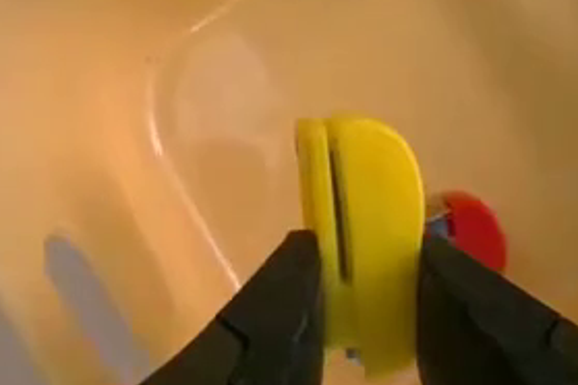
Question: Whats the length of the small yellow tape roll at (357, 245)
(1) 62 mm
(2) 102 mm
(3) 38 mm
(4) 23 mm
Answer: 3

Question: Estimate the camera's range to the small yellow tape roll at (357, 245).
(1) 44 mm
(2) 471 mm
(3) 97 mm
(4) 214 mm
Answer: 3

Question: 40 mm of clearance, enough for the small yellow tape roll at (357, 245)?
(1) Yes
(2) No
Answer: 1

